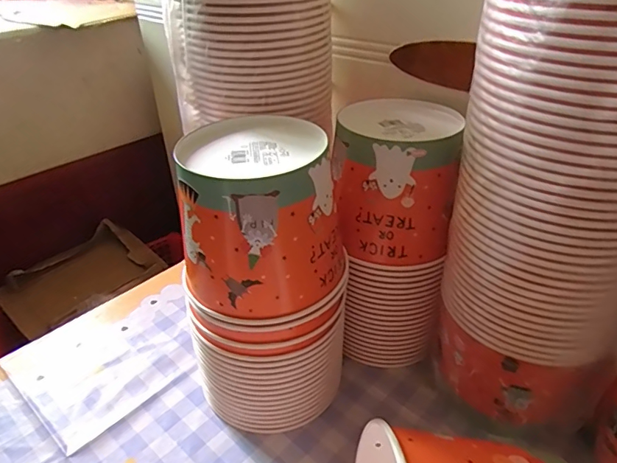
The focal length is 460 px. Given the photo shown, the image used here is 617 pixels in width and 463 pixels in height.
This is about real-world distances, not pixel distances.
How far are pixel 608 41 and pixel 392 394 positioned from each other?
40.2cm

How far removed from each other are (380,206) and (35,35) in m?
0.708

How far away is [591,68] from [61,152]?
41.06 inches

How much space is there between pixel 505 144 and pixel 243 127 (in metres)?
0.235

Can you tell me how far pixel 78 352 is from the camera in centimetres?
57.9

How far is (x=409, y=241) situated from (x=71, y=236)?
93.3 centimetres

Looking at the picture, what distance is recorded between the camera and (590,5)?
0.262 meters

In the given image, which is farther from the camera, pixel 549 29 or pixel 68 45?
pixel 68 45

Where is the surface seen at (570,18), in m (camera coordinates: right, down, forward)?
(0.153, -0.125, 0.270)

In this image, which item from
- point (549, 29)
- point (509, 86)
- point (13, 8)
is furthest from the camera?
point (13, 8)

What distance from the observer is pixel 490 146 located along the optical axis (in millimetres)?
345

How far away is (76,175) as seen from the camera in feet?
3.333

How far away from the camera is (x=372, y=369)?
559 mm

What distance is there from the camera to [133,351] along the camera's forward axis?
588mm

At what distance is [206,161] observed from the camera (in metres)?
0.400

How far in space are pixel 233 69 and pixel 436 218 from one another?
258mm

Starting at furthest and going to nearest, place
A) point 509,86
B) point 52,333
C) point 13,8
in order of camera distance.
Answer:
point 13,8 → point 52,333 → point 509,86

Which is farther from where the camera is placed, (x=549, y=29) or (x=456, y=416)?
(x=456, y=416)

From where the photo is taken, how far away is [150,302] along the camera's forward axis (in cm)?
66.3

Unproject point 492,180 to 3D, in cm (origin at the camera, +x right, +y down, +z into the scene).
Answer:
(14.0, -3.9, 35.1)

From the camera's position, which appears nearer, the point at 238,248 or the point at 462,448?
the point at 462,448

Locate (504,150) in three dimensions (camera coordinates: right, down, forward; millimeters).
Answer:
(142, -58, 332)

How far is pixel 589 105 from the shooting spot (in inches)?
11.36
